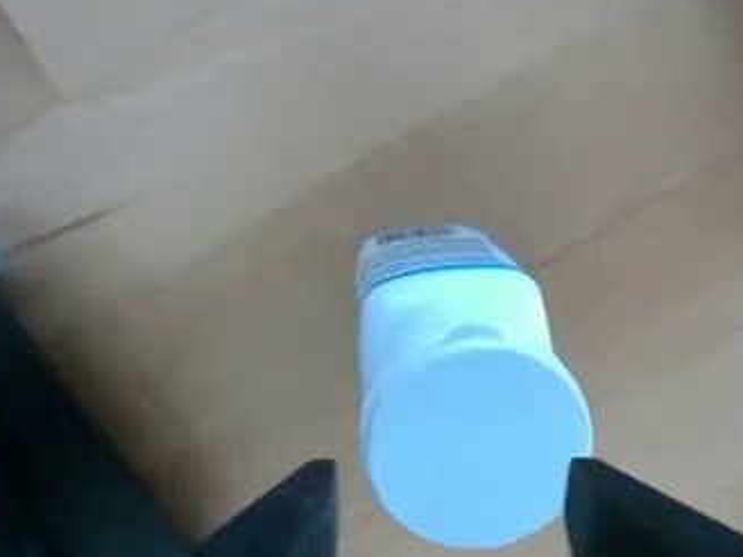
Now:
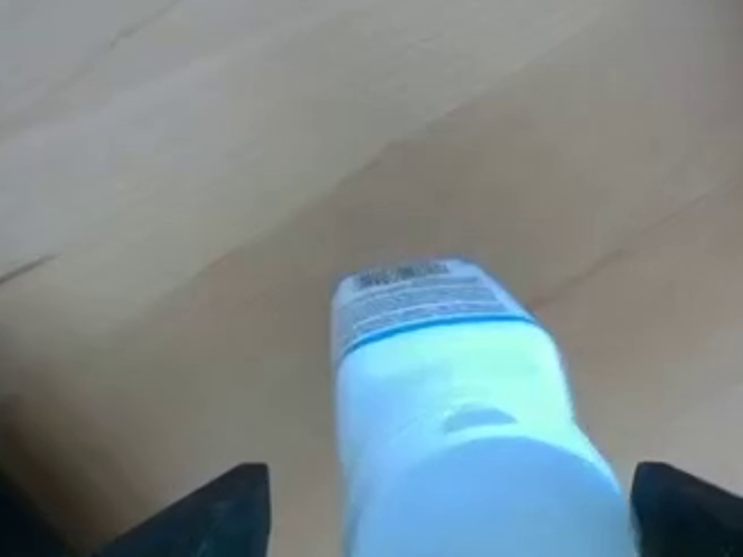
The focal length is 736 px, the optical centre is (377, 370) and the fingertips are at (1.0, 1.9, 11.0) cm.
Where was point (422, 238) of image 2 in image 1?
[431, 210]
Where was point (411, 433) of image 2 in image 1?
[412, 351]
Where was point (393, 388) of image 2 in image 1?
[407, 315]
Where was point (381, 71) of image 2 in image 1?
[402, 65]
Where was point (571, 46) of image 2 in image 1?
[567, 51]
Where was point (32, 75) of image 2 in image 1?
[111, 51]
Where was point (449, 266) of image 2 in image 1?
[457, 229]
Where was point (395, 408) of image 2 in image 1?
[408, 332]
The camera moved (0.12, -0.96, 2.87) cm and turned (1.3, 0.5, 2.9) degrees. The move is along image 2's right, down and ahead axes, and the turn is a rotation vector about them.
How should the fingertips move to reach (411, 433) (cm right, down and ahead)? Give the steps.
In image 1: (412, 351)
Lens distortion: small
Without the rotation = (412, 351) rotated by (-1.3, -0.5, -2.9) degrees = (405, 366)
Disparity in y = 366 - 433 = -67 px
Pixels from centre = 366 - 370 = -4 px
Depth = (focal length · move down - pixels from centre · move ahead) / disparity = (736 · (-0.96) - (-4) · 2.87) / (-67) = (-706.56 - (-11.48)) / (-67) = -695.08 / (-67) = 10.4 cm
Right of the camera = (x - centre x) · depth / focal length = (411 - 377) · 10.4 / 736 = 0.5 cm
Down from the camera = (y - centre y) · depth / focal length = (433 - 370) · 10.4 / 736 = 0.9 cm
From the fingertips = (right, down, depth) - fingertips = (0.5, 0.9, 10.4) - (1.0, 1.9, 11.0) = (-0.5, -1.0, -0.6) cm
Would closing now pinch that exact spot? maybe
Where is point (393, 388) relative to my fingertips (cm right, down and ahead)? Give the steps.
In image 1: (407, 315)
Lens distortion: small
Without the rotation = (407, 315) rotated by (-1.3, -0.5, -2.9) degrees = (398, 330)
Disparity in y = 330 - 388 = -58 px
Pixels from centre = 330 - 370 = -40 px
Depth = (focal length · move down - pixels from centre · move ahead) / disparity = (736 · (-0.96) - (-40) · 2.87) / (-58) = (-706.56 - (-114.8)) / (-58) = -591.76 / (-58) = 10.2 cm
Right of the camera = (x - centre x) · depth / focal length = (393 - 377) · 10.2 / 736 = 0.2 cm
Down from the camera = (y - centre y) · depth / focal length = (388 - 370) · 10.2 / 736 = 0.2 cm
From the fingertips = (right, down, depth) - fingertips = (0.2, 0.2, 10.2) - (1.0, 1.9, 11.0) = (-0.8, -1.7, -0.8) cm
Would closing now pinch that exact spot? no
